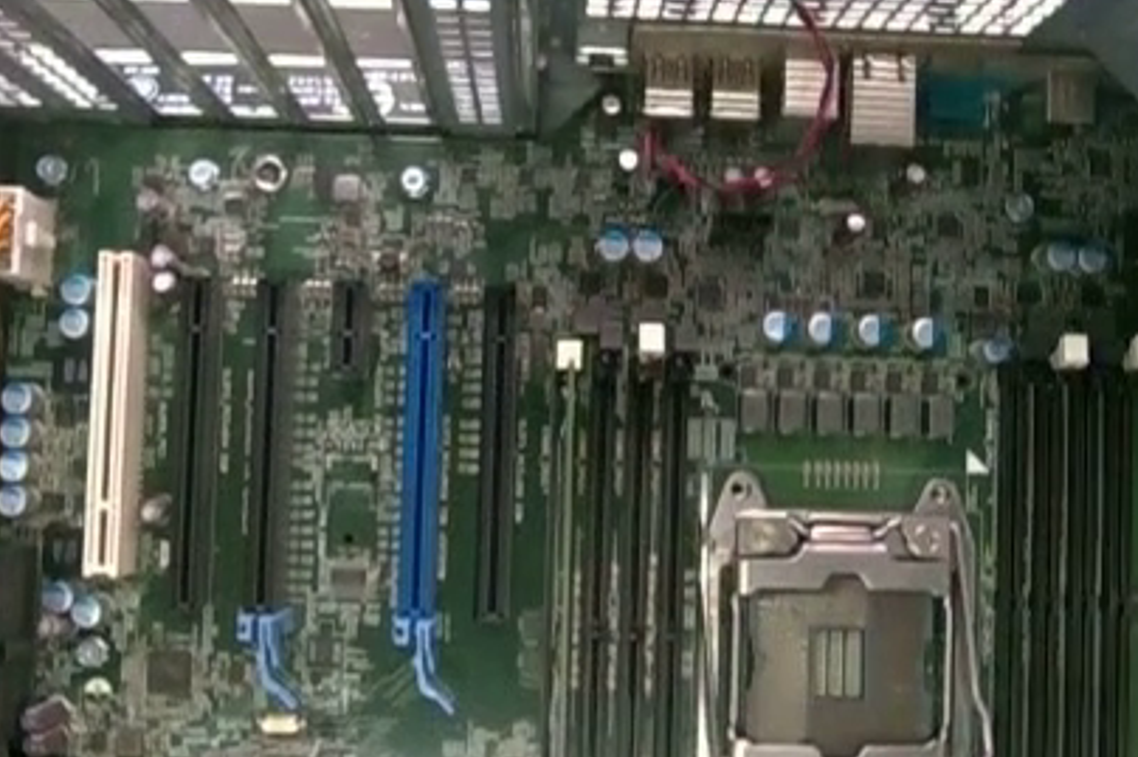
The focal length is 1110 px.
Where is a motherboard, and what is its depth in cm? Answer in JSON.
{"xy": [474, 488], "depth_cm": 30.7}
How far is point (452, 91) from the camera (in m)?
0.275
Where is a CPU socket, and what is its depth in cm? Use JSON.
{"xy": [843, 713], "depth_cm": 30.5}
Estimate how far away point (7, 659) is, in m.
0.282
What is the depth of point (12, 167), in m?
0.310
